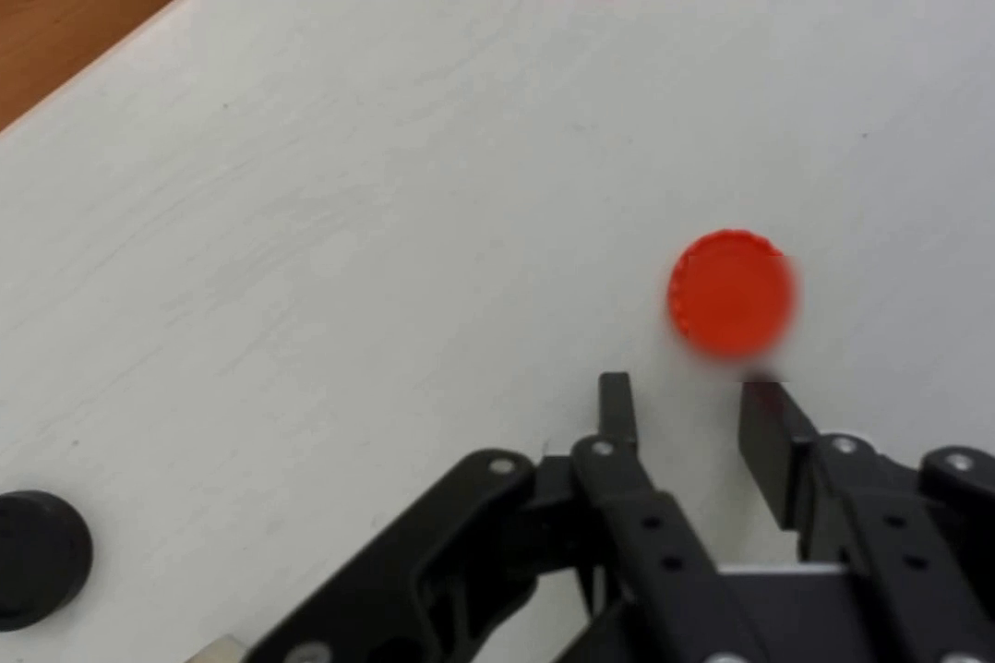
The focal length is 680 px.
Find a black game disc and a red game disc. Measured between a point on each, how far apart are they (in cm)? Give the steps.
Black game disc: pixel (28, 559), depth ~ 15.8 cm
Red game disc: pixel (731, 293), depth ~ 17.1 cm
Difference across the image ~ 17.8 cm
Depth difference = 17.1 - 15.8 = 1.3 cm
Total distance = sqrt(difference across the image**2 + depth difference**2) = sqrt(17.8**2 + 1.3**2) = 17.8 cm
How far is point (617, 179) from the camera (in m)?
0.17
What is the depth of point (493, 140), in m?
0.17
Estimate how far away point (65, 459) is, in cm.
16.4
